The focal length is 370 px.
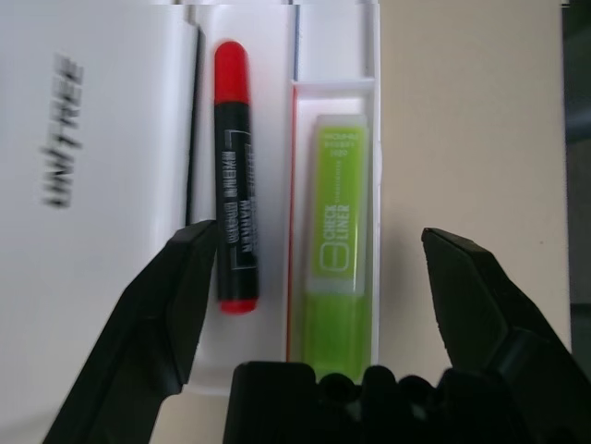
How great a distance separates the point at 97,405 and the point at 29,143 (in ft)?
0.32

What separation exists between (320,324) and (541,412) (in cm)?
9.0

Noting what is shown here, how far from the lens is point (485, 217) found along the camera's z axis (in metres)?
0.15

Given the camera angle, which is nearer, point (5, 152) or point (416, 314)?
point (5, 152)

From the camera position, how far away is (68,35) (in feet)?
0.42

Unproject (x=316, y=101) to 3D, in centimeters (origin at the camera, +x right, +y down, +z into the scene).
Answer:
(0.9, -5.6, 16.7)

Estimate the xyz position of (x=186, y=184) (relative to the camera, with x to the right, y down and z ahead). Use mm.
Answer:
(-50, -18, 166)

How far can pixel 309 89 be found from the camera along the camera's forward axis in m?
0.17

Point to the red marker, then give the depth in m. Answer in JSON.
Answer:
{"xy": [233, 186], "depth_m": 0.157}

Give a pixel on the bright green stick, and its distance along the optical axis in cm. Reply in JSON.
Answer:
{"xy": [341, 212], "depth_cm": 15.3}

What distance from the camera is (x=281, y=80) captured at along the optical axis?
0.17 m

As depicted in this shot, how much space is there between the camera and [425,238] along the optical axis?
11.8cm

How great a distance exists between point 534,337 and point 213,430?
14.1cm

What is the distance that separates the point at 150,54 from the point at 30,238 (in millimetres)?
92

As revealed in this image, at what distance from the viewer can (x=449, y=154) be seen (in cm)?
16.0

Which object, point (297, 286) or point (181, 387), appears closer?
point (181, 387)

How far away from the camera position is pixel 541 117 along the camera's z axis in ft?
0.51

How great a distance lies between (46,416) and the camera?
0.12m

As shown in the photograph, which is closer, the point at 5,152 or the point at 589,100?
the point at 5,152
